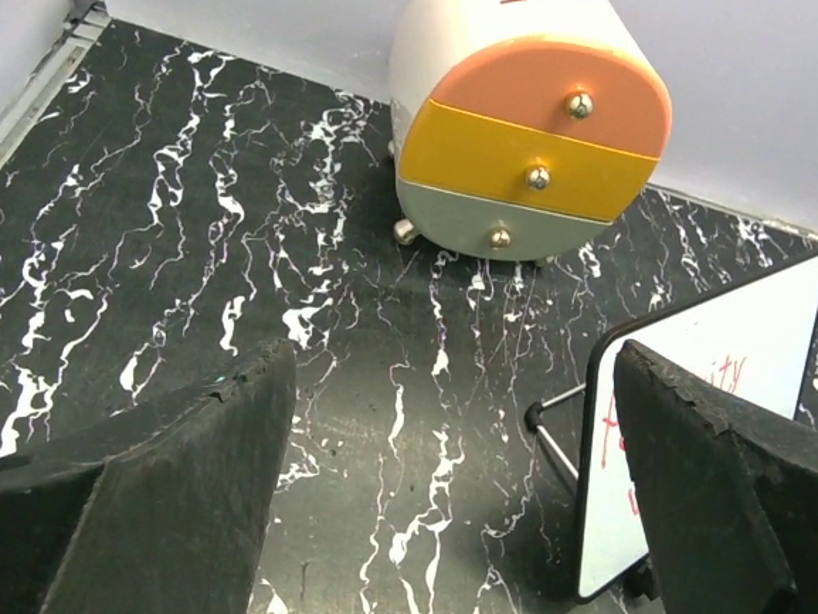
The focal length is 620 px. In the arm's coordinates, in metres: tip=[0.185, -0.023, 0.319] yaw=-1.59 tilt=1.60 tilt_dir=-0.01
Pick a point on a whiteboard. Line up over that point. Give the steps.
Whiteboard: at (735, 338)
Going straight down, the gripper lands: below the image
Gap right in the image ≈ 0.278 m
Gap up in the image ≈ 0.178 m
Image right, in the arm's axes = (cos(yaw), sin(yaw)) = (cos(-1.59), sin(-1.59)) = (-0.019, -1.000)
Image up, in the arm's axes = (-sin(yaw), cos(yaw)) = (1.000, -0.019)
Move = gap right × image right + gap up × image up = 0.278 × (-0.019, -1.000) + 0.178 × (1.000, -0.019) = (0.173, -0.281) m
Target = tip + move = (0.185, -0.023) + (0.173, -0.281) = (0.358, -0.304) m
Distance to move = √(0.173² + (-0.281)²) = 0.330 m
Lined up to begin with (within 0.02 m)? 0.330 ≥ 0.02, so no
